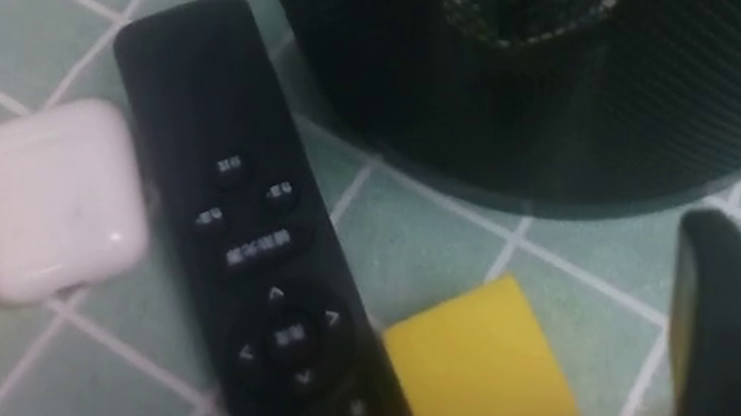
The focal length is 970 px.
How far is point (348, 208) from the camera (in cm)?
29.3
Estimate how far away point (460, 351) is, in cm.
23.8
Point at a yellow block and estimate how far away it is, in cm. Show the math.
Location: (480, 373)
Endpoints: (413, 412), (551, 350)
Apparent size = √((551 - 413)² + (412 - 350)²) = 151 px
True size ≈ 3.7 cm
Distance from the camera = focal length · true size / apparent size = 970 · 3.7 / 151 = 23.8 cm
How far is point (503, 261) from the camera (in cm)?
28.5
